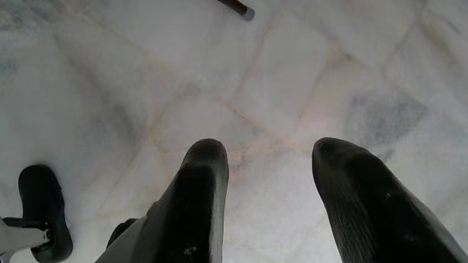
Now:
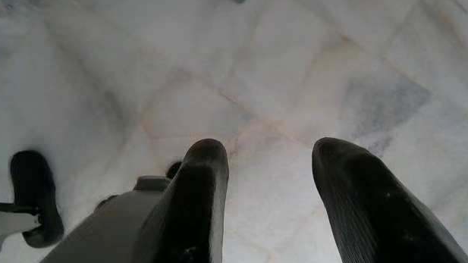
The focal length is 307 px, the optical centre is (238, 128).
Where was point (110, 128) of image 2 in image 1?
[120, 142]
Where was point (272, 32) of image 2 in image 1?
[279, 49]
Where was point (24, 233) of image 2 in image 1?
[33, 248]
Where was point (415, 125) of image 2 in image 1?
[414, 138]
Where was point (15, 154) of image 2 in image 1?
[24, 168]
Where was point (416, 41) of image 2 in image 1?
[413, 59]
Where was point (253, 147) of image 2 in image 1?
[262, 160]
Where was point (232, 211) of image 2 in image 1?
[241, 224]
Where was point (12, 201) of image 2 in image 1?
[21, 216]
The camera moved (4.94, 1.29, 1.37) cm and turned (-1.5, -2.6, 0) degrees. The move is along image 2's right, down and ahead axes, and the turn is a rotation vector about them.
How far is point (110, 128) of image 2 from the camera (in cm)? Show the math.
Same point in image 1: (120, 142)
Lens distortion: small
With the camera's turn undone = (120, 142) rotated by (1.5, 2.6, 0) degrees = (136, 134)
Parallax in x = 136 - 110 = 26 px
Pixels from centre = 136 - 238 = -102 px
Depth = (focal length × move right - pixels from centre × move ahead) / parallax = (307 × 4.94 - (-102) × 1.37) / 26 = (1516.58 - (-139.74)) / 26 = 1656.32 / 26 = 63.7 cm
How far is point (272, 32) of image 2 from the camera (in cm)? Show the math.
Same point in image 1: (279, 49)
Lens distortion: small
With the camera's turn undone = (279, 49) rotated by (1.5, 2.6, 0) degrees = (294, 40)
Parallax in x = 294 - 272 = 22 px
Pixels from centre = 294 - 238 = 56 px
Depth = (focal length × move right - pixels from centre × move ahead) / parallax = (307 × 4.94 - 56 × 1.37) / 22 = (1516.58 - 76.72) / 22 = 1439.86 / 22 = 65.4 cm
